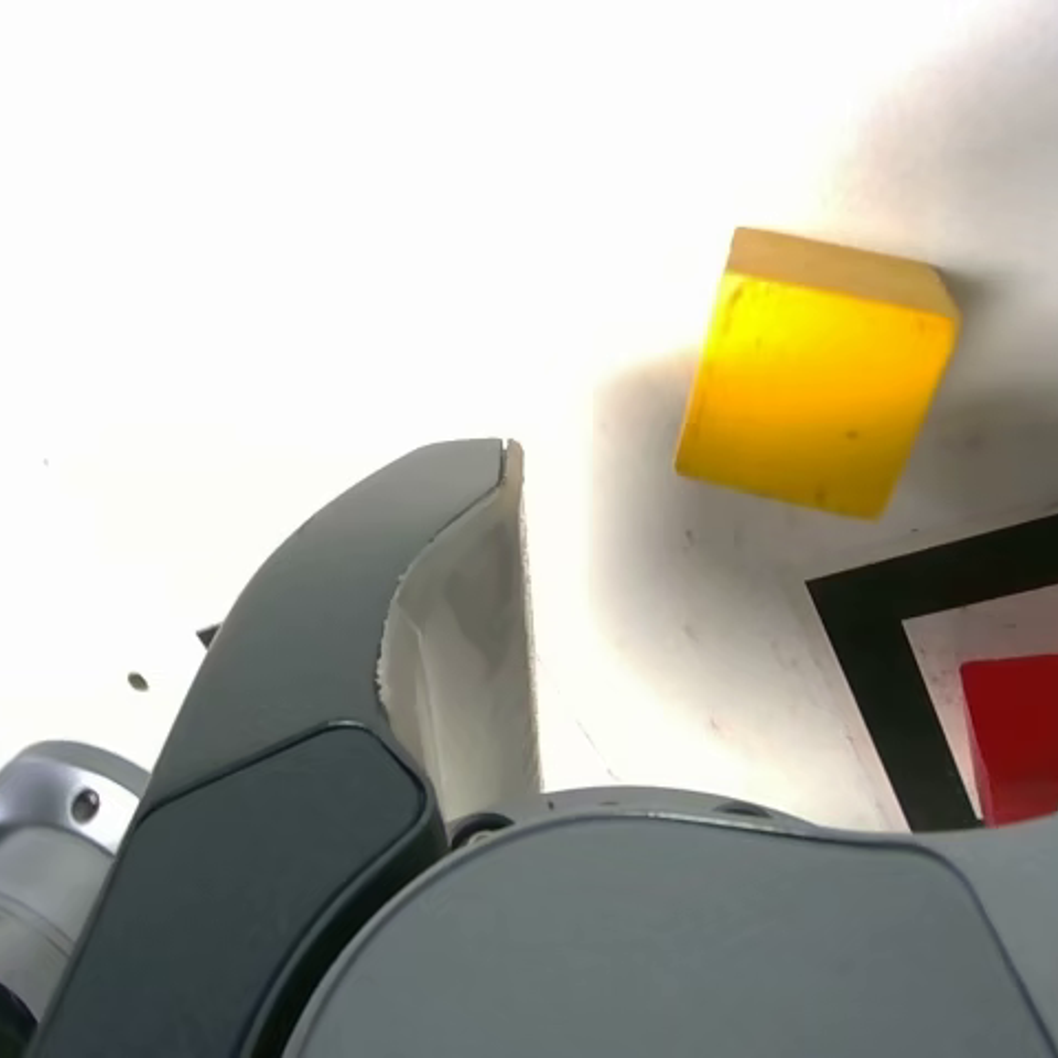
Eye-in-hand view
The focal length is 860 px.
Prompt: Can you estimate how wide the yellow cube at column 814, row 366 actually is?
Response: ~1.6 in

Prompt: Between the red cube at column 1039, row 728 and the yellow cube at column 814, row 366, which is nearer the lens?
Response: the yellow cube

